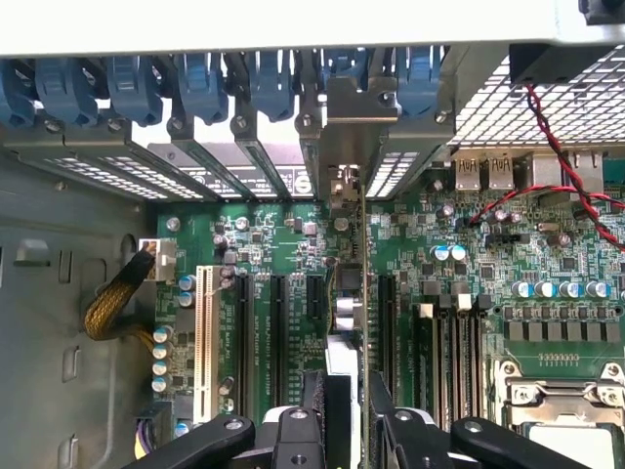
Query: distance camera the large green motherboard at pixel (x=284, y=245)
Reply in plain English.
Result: From where the picture was taken, the large green motherboard at pixel (x=284, y=245) is about 226 millimeters away.
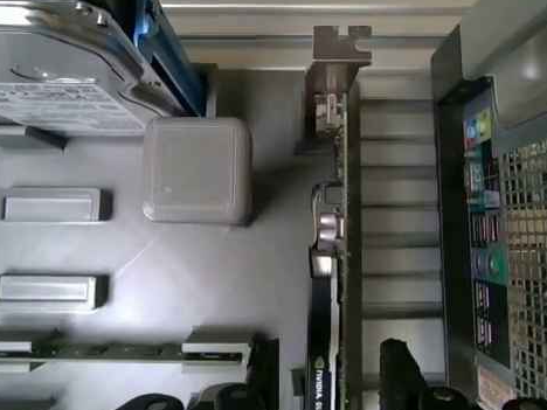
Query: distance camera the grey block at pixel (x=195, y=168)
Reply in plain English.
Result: From where the picture was taken, the grey block at pixel (x=195, y=168) is about 123 millimeters away.
